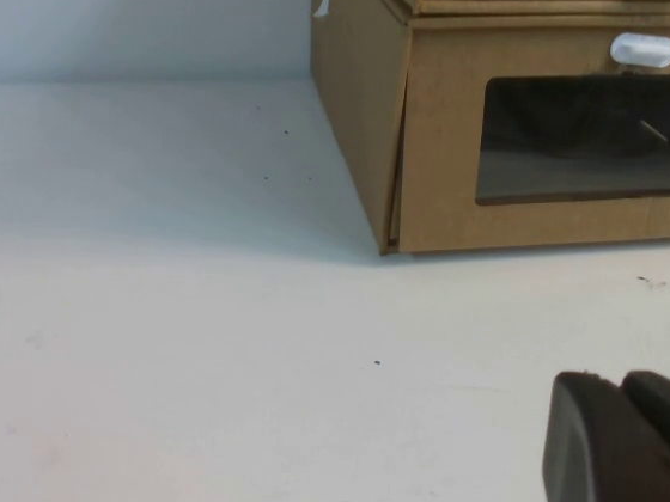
Operator: Estimate depth: point (92, 330).
Robot: 0.388 m
Operator: Need the farther of point (414, 297) and point (114, 172) from the camera.
Robot: Point (114, 172)
Operator: Which is the closer of the two, point (285, 155) or point (302, 47)?
Robot: Point (285, 155)
Operator: How far does point (616, 12) lie from the point of view of this shot?
Robot: 0.385 m
Operator: Distance from point (114, 172) to point (425, 31)?
Robot: 0.275 m
Operator: So how far away from us is point (425, 31) in this picture?
Robot: 0.381 m
Operator: Now find how far point (414, 297) is from point (302, 47).
Robot: 0.385 m
